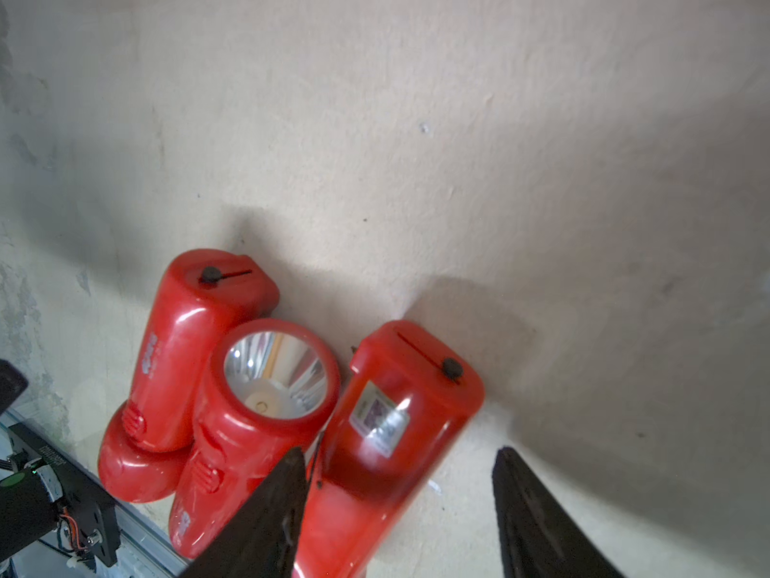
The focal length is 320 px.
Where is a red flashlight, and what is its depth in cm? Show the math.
Location: (411, 400)
Opposite edges: (326, 429), (416, 492)
Size in pixels = sqrt((416 - 326)^2 + (492 - 429)^2) = 110 px
Real size: about 3.1 cm
Distance from the camera = focal length * real size / size in pixels = 320 * 3.1 / 110 = 9.0 cm
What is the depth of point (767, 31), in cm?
6.5
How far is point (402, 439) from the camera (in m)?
0.087
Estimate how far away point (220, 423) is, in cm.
10.3
